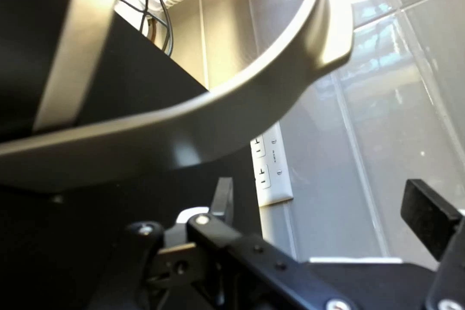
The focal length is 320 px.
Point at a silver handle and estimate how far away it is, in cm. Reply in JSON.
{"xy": [237, 112], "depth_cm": 9.3}
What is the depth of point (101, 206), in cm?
14.3
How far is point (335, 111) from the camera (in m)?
0.425
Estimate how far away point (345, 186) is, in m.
0.389
